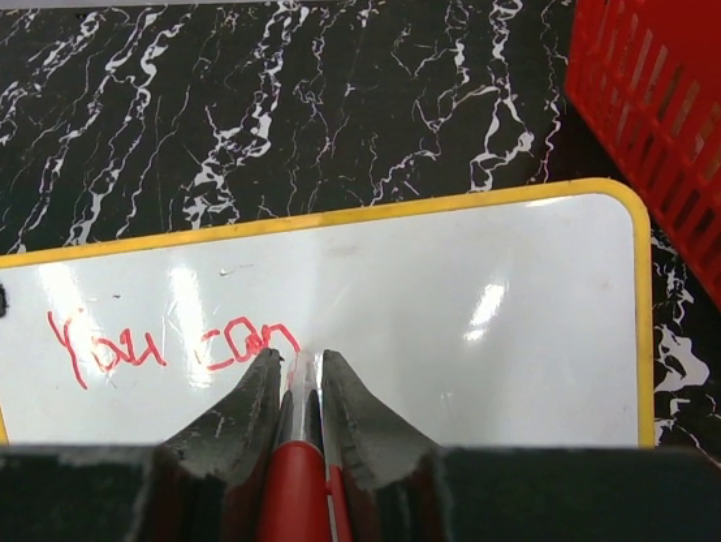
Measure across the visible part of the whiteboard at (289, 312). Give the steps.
Actual size ≈ 27.6 cm
Endpoints: (7, 312), (650, 312)
Size in the image = 650 - 7 = 643 px
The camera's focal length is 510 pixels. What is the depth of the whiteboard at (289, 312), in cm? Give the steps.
Distance from the camera = focal length · actual size / size in the image = 510 · 27.6 / 643 = 21.9 cm
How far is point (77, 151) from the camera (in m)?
0.482
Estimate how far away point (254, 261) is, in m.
0.216
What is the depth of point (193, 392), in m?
0.226
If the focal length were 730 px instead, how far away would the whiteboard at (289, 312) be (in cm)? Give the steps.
Distance from the camera = focal length · actual size / size in the image = 730 · 27.6 / 643 = 31.3 cm
